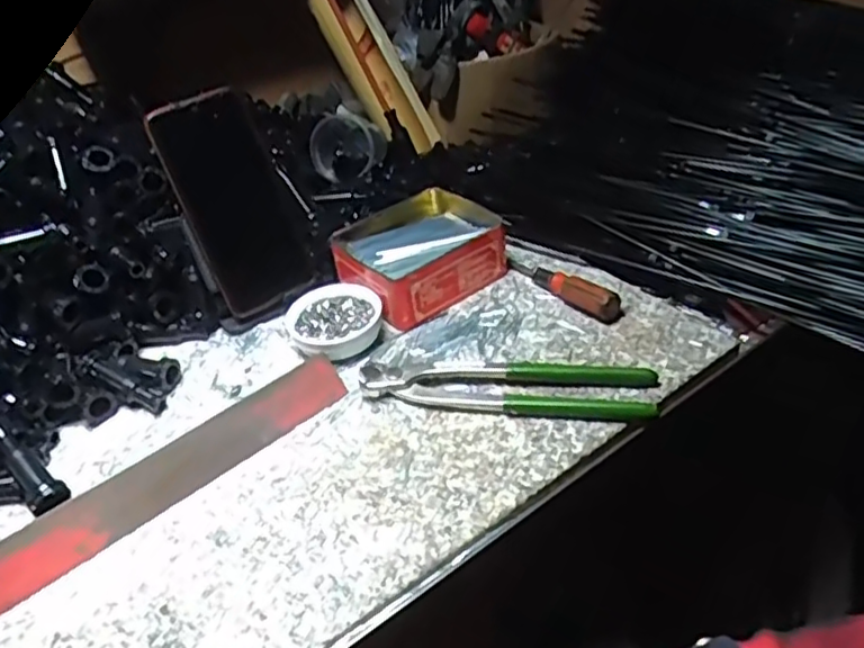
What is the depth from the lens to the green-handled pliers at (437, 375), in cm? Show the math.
Edge pixels: (360, 388), (655, 404)
True span across the line of sight ≈ 20.0 cm
Apparent span = √((655 - 360)² + (404 - 388)²) = 295 px
Focal length ≈ 730 px
Distance from the camera = focal length × true span / apparent span = 730 × 20.0 / 295 = 49.5 cm
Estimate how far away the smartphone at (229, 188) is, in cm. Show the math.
Edge pixels: (182, 99), (280, 301)
True span across the line of sight ≈ 17.7 cm
Apparent span = √((280 - 182)² + (301 - 99)²) = 225 px
Distance from the camera = focal length × true span / apparent span = 730 × 17.7 / 225 = 57.4 cm
